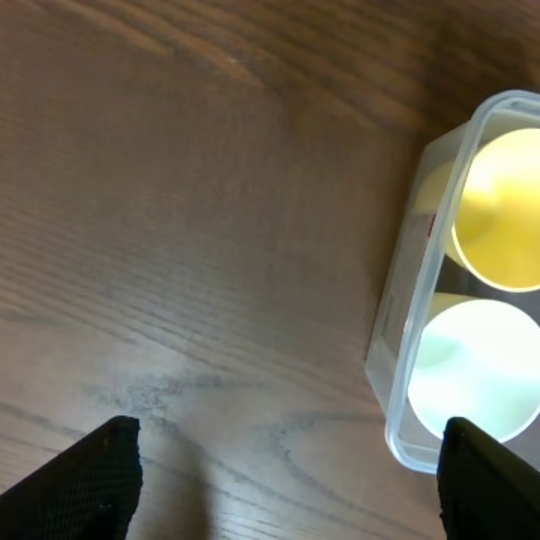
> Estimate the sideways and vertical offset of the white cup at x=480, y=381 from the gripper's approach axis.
4.0 in right, 3.4 in down.
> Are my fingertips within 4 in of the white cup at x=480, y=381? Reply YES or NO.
NO.
